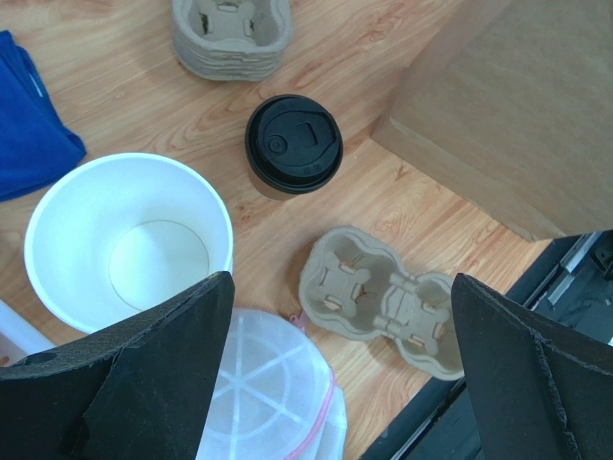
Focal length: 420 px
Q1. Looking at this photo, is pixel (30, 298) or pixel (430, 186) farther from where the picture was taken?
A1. pixel (430, 186)

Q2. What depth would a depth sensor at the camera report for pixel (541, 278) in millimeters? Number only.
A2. 527

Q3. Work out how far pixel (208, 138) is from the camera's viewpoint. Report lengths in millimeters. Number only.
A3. 449

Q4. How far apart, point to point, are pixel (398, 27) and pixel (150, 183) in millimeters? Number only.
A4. 438

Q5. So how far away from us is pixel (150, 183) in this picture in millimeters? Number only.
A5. 235

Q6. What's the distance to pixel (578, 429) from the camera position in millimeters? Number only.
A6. 65

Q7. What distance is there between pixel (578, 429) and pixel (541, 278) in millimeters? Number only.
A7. 536

